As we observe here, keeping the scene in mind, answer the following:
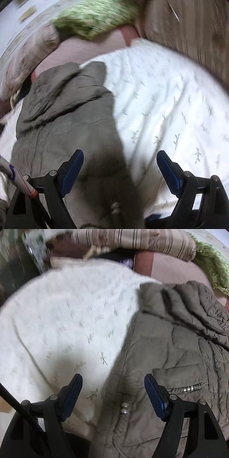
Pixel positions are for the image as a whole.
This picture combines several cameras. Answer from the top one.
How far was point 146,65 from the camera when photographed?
1.166 feet

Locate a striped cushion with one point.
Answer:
(218,58)

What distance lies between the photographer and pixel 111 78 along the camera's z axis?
0.366m

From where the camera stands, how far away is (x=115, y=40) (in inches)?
21.51

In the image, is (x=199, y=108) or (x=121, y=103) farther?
(x=121, y=103)

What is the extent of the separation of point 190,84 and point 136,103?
0.162 m

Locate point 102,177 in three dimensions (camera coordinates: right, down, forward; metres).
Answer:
(-0.018, 0.092, 0.140)

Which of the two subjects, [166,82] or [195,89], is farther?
[166,82]

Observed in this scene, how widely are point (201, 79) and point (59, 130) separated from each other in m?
0.419

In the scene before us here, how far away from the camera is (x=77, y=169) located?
0.083m

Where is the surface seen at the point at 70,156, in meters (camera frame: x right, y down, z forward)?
(-0.084, 0.078, 0.181)

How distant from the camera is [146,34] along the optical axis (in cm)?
50.8

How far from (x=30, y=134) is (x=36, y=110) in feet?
0.344

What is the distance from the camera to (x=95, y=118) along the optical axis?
8.25 inches

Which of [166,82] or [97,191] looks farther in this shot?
[166,82]

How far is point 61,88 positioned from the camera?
30.3 cm

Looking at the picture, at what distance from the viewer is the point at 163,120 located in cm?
19.2

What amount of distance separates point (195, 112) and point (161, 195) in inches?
6.84
